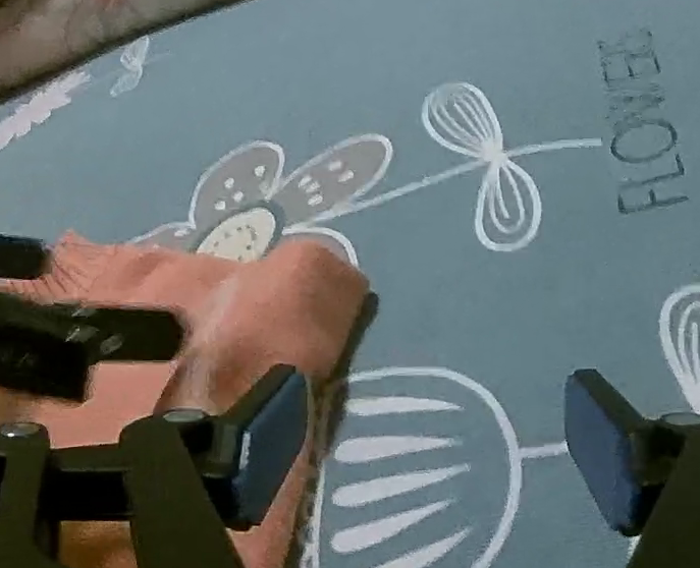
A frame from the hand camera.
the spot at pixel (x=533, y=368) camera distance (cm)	24.2
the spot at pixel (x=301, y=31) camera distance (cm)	55.4
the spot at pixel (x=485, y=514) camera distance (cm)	21.3
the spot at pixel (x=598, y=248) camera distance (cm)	26.6
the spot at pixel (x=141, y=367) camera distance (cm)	30.4
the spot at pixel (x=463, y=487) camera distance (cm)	22.3
